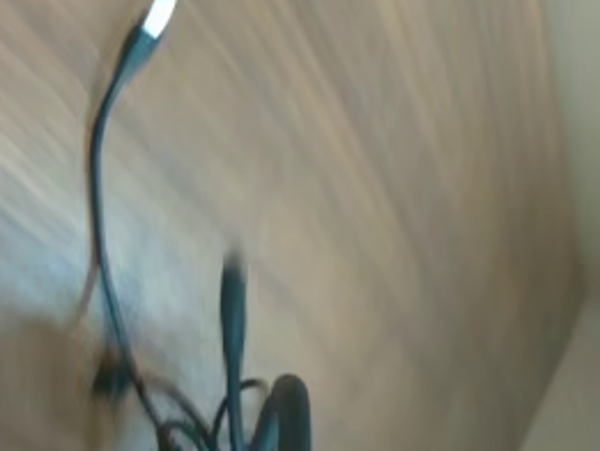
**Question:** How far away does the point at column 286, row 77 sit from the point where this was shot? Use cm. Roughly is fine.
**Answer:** 36cm

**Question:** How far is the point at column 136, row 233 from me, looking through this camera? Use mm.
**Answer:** 310mm

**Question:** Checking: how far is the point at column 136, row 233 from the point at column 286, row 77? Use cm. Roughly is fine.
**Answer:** 11cm

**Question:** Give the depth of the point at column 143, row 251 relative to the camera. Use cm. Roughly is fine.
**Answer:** 32cm

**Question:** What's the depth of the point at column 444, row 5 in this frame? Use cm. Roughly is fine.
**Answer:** 47cm

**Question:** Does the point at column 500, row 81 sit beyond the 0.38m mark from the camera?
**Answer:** yes

